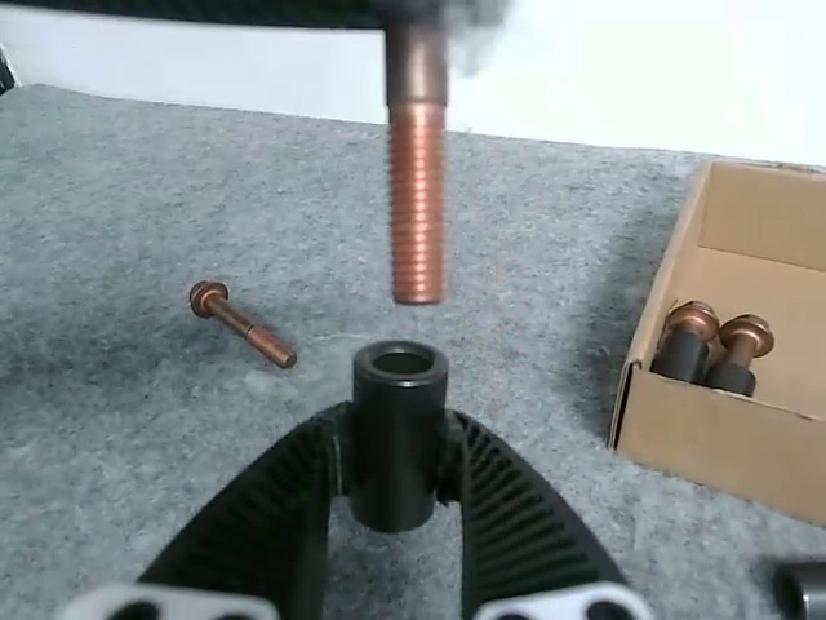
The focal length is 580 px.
The loose copper bolt @ 241,324 lies at roughly 27.9 centimeters from the camera.
The longest visible dimension of the black sleeve @ 398,446 is 3.9 centimeters.
Seen from the camera, the black sleeve @ 398,446 lies at a depth of 11.3 centimeters.
Measured in 3D, the distance from the loose copper bolt @ 241,324 to the box @ 671,419 is 19.3 centimeters.
Measured across, the black sleeve @ 398,446 comes to 1.9 centimeters.
The depth at the box @ 671,419 is 19.3 centimeters.
